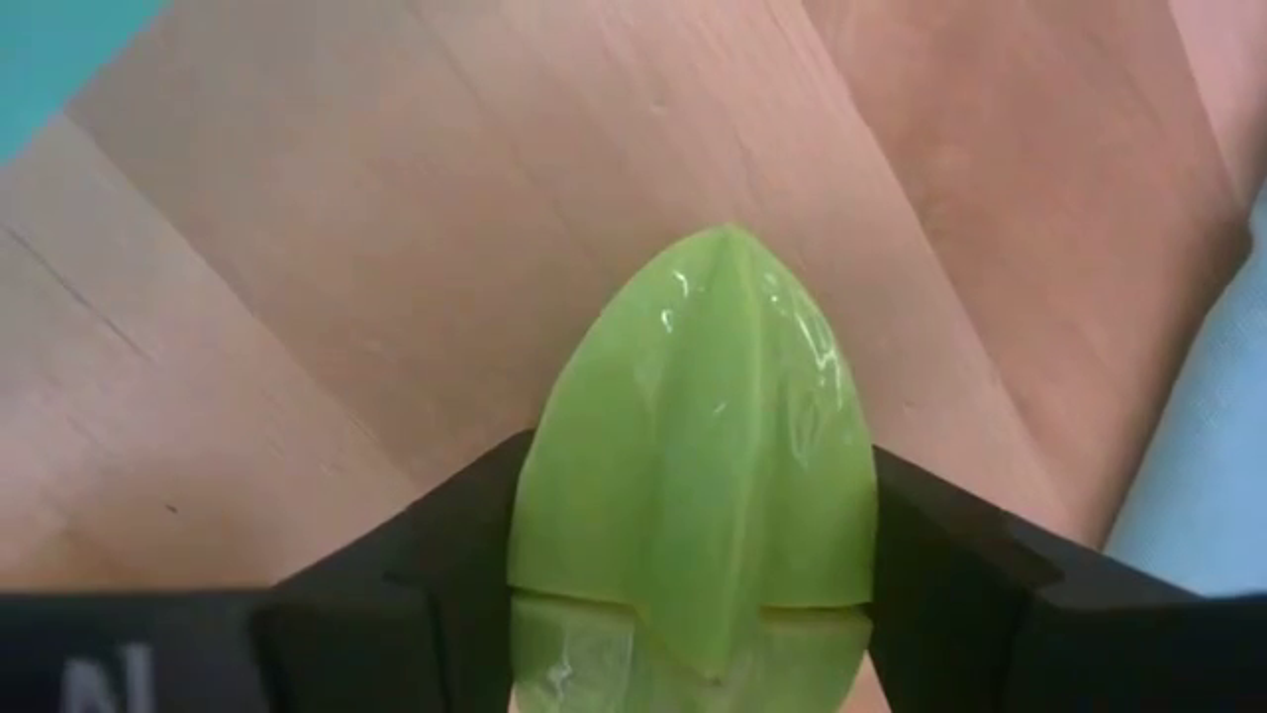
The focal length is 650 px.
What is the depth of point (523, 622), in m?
0.08
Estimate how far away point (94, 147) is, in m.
0.09
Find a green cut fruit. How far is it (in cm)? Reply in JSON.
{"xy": [693, 527], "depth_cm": 7.9}
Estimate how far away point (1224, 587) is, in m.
0.12
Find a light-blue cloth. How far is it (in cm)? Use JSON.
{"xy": [1190, 531], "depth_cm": 11.8}
